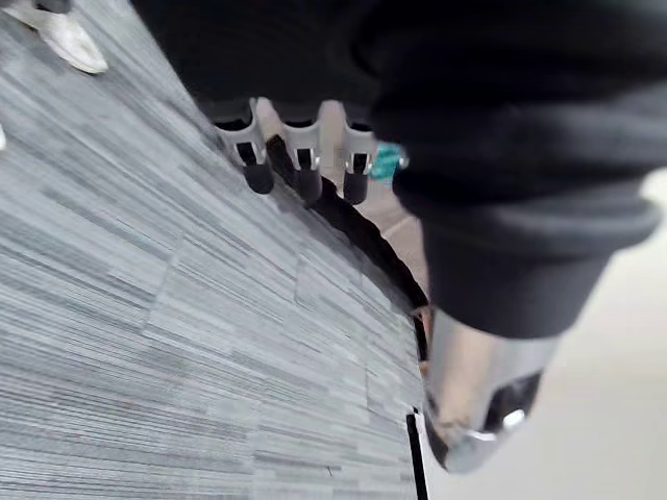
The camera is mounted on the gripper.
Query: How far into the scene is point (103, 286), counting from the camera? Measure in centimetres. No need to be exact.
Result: Approx. 63 cm.
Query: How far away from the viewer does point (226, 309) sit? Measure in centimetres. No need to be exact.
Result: Approx. 85 cm.
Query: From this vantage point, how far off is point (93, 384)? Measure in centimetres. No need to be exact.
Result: Approx. 56 cm.
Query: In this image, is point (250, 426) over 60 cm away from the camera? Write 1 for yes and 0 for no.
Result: 1
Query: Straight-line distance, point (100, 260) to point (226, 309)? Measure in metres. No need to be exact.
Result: Approx. 0.30 m.
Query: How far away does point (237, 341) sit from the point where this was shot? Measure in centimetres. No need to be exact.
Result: Approx. 84 cm.
